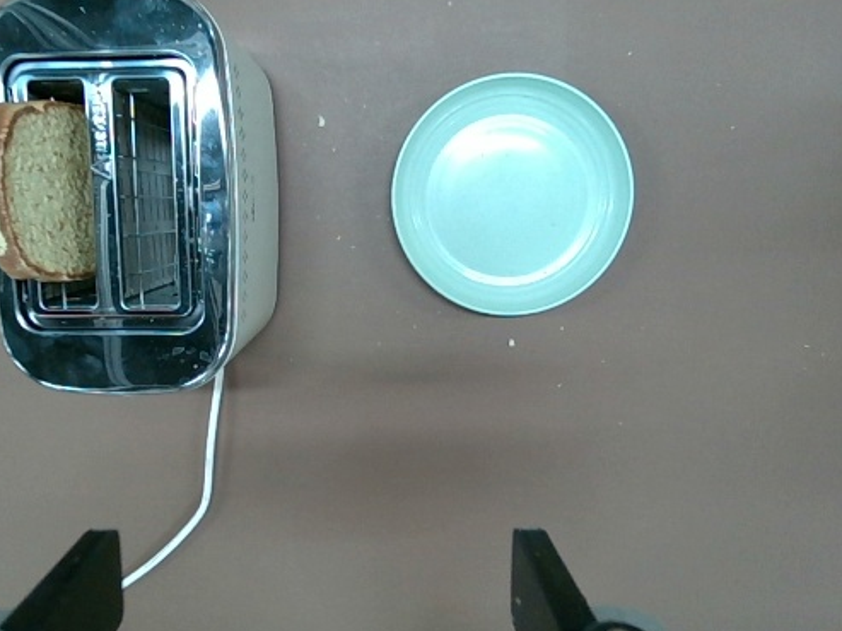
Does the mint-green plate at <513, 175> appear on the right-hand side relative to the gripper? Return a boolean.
True
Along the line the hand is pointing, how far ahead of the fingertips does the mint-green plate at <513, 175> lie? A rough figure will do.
41 cm
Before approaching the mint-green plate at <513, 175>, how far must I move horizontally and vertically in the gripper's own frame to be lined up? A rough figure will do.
Right by 14 cm and up by 13 cm
